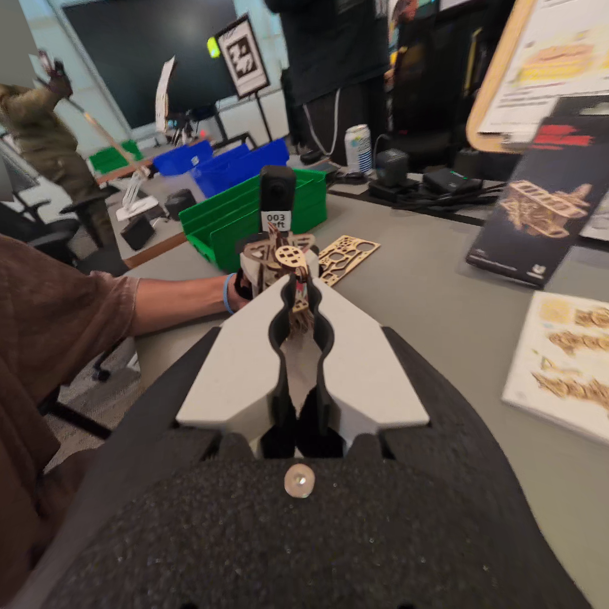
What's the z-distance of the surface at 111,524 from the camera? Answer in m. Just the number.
0.044
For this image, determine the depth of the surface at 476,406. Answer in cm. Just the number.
24.1
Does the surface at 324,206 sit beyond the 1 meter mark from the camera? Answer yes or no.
No
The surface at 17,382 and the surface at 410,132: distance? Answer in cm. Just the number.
204.5
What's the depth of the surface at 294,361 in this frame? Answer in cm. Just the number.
33.2
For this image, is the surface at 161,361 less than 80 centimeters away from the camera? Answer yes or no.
Yes
